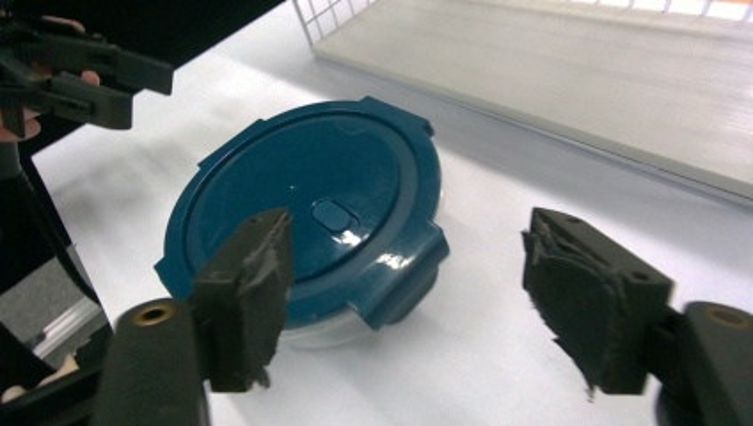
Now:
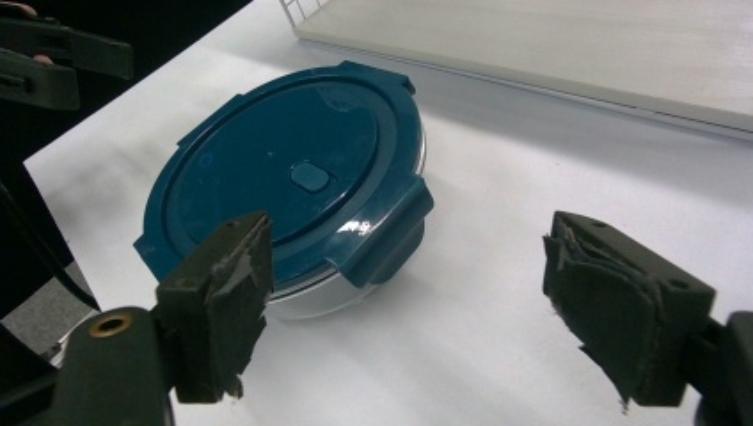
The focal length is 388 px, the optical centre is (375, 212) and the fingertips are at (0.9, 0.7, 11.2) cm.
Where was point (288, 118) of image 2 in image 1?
[310, 150]
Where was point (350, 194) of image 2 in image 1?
[371, 237]
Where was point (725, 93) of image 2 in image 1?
[726, 158]
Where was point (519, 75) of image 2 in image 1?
[531, 119]
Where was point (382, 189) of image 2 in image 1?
[403, 234]
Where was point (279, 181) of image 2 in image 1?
[301, 217]
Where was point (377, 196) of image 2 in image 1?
[397, 241]
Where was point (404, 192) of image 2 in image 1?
[423, 240]
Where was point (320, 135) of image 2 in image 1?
[342, 173]
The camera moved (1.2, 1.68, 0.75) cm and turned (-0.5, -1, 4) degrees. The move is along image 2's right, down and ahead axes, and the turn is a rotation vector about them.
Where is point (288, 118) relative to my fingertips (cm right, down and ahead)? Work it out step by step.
In image 1: (310, 150)
Lens distortion: small
Corrected for the turn = (310, 150) rotated by (0.5, 1, -4) degrees = (313, 151)
Disparity in y = 151 - 118 = 33 px
Pixels from centre = 151 - 212 = -61 px
Depth = (focal length * move down - pixels from centre * move ahead) / disparity = (388 * 1.68 - (-61) * 0.75) / 33 = (651.84 - (-45.75)) / 33 = 697.59 / 33 = 21.1 cm
Right of the camera = (x - centre x) * depth / focal length = (288 - 375) * 21.1 / 388 = -4.7 cm
Down from the camera = (y - centre y) * depth / focal length = (118 - 212) * 21.1 / 388 = -5.1 cm
Offset = (right, down, depth) - fingertips = (-4.7, -5.1, 21.1) - (0.9, 0.7, 11.2) = (-5.6, -5.8, 9.9) cm
Between the fingers? no
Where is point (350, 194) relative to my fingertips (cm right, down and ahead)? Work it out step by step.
In image 1: (371, 237)
Lens distortion: small
Corrected for the turn = (371, 237) rotated by (0.5, 1, -4) degrees = (379, 234)
Disparity in y = 234 - 194 = 40 px
Pixels from centre = 234 - 212 = 22 px
Depth = (focal length * move down - pixels from centre * move ahead) / disparity = (388 * 1.68 - 22 * 0.75) / 40 = (651.84 - 16.5) / 40 = 635.34 / 40 = 15.9 cm
Right of the camera = (x - centre x) * depth / focal length = (350 - 375) * 15.9 / 388 = -1.0 cm
Down from the camera = (y - centre y) * depth / focal length = (194 - 212) * 15.9 / 388 = -0.7 cm
Offset = (right, down, depth) - fingertips = (-1.0, -0.7, 15.9) - (0.9, 0.7, 11.2) = (-1.9, -1.4, 4.7) cm
Between the fingers? no
